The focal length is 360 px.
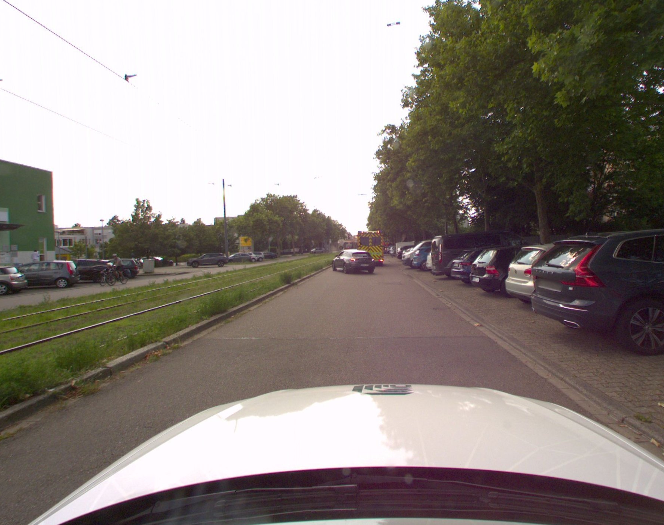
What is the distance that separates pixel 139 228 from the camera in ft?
143

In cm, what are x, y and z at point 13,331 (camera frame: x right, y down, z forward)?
(-629, 134, 820)

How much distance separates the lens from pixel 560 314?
4868 millimetres

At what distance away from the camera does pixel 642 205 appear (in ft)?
69.5

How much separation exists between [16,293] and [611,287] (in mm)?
25536

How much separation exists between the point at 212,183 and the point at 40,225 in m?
22.9

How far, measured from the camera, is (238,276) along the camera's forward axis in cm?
2166

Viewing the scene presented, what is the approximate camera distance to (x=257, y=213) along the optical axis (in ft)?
203

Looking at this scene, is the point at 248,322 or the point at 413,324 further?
the point at 248,322

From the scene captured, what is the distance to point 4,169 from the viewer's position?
32330mm

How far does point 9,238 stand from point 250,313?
3377 cm

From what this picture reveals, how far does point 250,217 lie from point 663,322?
191 ft

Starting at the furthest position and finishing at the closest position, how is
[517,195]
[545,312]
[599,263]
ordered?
[517,195] > [545,312] > [599,263]

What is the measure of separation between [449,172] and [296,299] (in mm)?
10115

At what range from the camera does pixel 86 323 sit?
888cm

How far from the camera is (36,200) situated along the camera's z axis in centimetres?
3524

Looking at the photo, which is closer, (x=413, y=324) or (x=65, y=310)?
(x=413, y=324)

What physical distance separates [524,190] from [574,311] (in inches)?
969

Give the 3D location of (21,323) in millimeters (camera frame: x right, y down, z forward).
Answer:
(-6857, 1313, 9114)

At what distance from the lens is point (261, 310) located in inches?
367

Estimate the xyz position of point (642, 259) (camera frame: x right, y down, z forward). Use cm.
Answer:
(424, -4, 442)

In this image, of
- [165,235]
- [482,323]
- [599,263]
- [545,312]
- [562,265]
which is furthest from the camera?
[165,235]

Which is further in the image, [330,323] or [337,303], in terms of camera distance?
[337,303]
